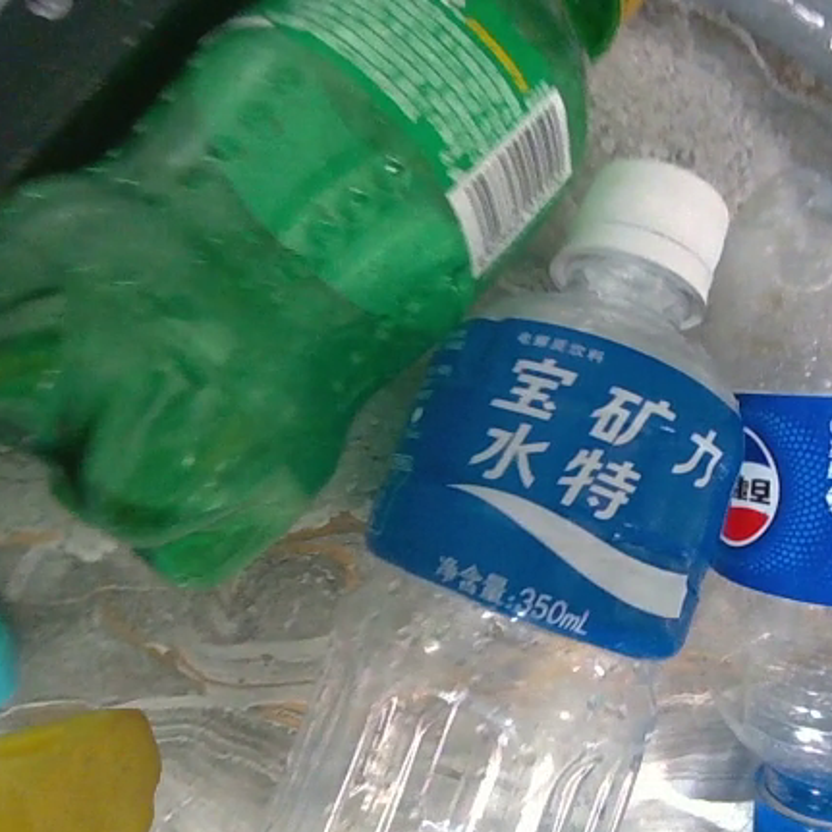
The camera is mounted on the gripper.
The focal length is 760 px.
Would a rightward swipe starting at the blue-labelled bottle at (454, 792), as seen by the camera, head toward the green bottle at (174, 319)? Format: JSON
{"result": "no"}
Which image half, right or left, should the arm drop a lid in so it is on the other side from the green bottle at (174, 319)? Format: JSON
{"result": "right"}
